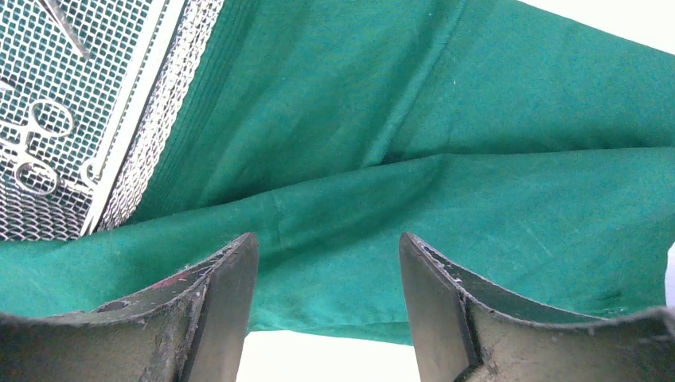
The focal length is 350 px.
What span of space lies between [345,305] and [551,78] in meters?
0.217

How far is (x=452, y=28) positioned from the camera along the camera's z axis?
0.220m

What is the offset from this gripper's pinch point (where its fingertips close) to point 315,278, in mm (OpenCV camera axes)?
(-10, 32, 62)

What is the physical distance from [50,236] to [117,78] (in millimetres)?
112

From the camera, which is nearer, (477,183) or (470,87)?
(477,183)

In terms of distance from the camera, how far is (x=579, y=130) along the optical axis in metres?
0.249

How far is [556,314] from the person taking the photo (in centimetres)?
6.6

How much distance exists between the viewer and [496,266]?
0.797ft

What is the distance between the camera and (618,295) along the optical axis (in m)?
0.272

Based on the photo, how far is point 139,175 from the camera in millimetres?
218

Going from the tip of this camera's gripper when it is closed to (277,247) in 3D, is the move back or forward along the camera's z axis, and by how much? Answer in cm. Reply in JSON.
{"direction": "forward", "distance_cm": 8.0}

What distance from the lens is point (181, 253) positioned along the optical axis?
0.646 feet

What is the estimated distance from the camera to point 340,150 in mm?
248

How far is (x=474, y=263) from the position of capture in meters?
0.241

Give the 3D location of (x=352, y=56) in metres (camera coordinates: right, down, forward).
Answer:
(0.010, -0.093, 0.233)

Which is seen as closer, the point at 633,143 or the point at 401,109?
the point at 401,109

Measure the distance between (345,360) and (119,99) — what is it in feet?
0.818

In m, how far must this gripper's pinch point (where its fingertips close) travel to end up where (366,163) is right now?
0.096

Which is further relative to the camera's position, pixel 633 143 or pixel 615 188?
pixel 633 143

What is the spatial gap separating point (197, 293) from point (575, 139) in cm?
27.4

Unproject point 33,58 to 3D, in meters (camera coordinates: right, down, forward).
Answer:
(-0.199, -0.088, 0.222)

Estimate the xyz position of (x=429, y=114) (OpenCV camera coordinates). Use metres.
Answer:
(0.065, -0.055, 0.243)

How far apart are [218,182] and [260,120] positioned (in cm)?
5.4

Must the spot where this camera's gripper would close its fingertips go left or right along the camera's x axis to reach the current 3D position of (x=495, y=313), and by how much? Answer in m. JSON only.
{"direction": "right", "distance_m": 0.034}
